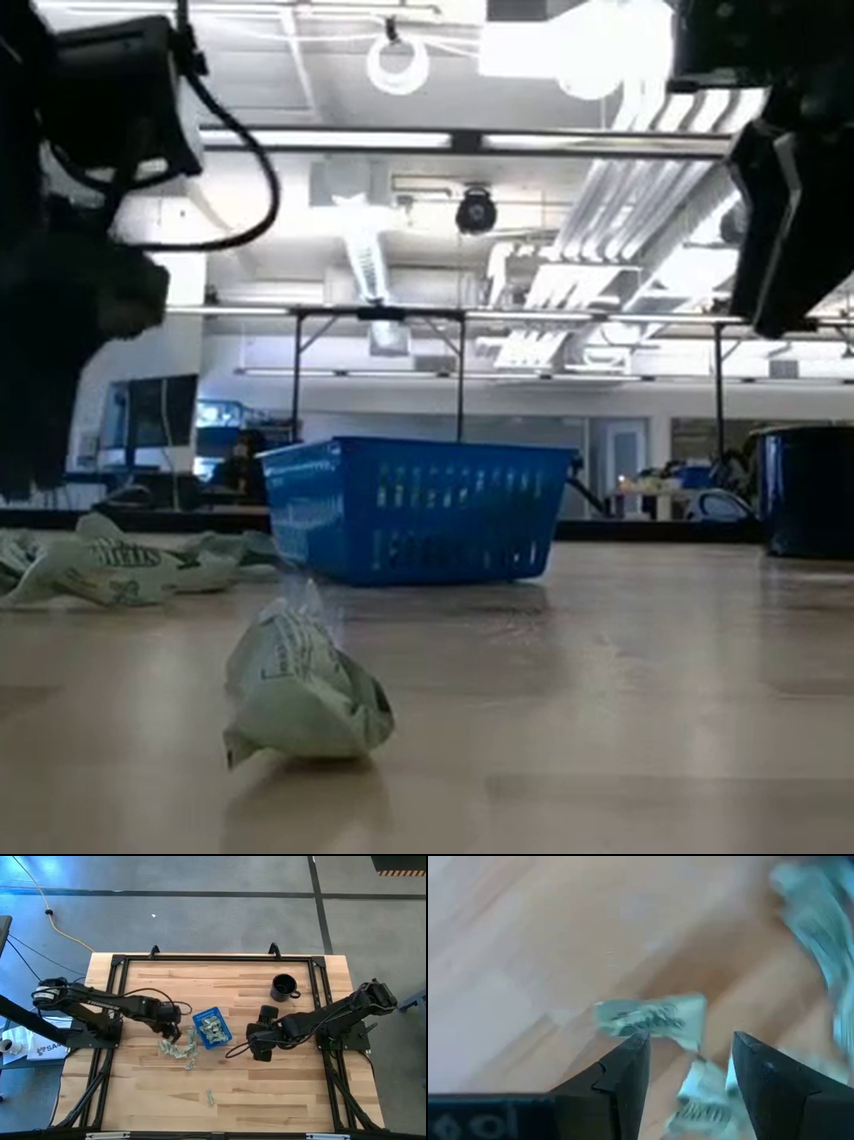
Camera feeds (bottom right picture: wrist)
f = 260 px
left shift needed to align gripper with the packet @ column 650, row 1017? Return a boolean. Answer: True
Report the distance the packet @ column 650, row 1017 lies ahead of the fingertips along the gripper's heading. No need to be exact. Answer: Approximately 0.02 m.
